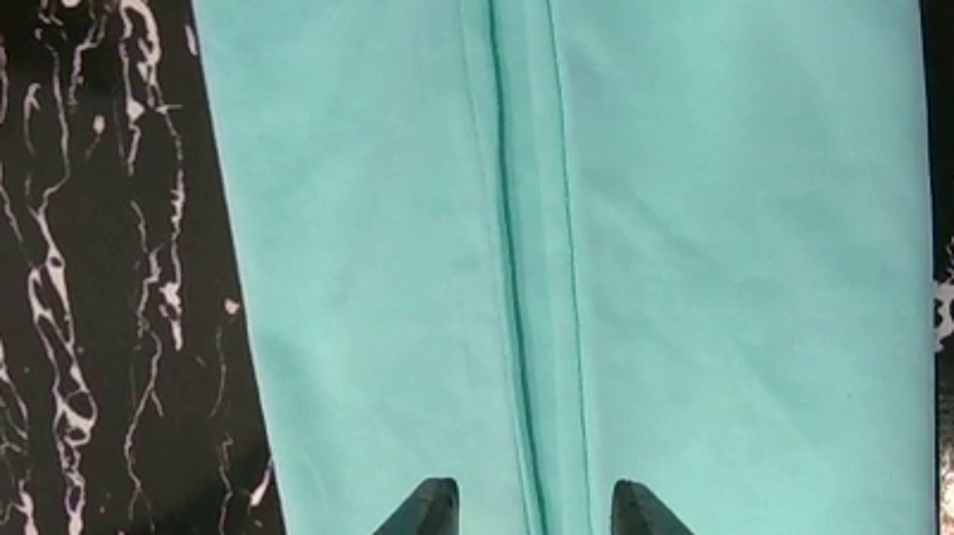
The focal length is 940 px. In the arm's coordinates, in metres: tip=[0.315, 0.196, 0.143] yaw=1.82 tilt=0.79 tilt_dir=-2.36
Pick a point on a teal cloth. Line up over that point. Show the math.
Teal cloth: at (567, 84)
Where the gripper would land: (745, 363)
Offset right in the picture ≈ -0.050 m
Offset up in the picture ≈ 0.077 m
Picture right, in the arm's axes = (cos(yaw), sin(yaw)) = (cos(1.82), sin(1.82)) = (-0.247, 0.969)
Picture up, in the arm's axes = (-sin(yaw), cos(yaw)) = (-0.969, -0.247)
Move = offset right × picture right + offset up × picture up = -0.050 × (-0.247, 0.969) + 0.077 × (-0.969, -0.247) = (-0.062, -0.067) m
Target = tip + move = (0.315, 0.196) + (-0.062, -0.067) = (0.253, 0.129) m
Distance to move = √((-0.062)² + (-0.067)²) = 0.091 m
Lined up already (within 0.02 m)? 0.091 ≥ 0.02, so no
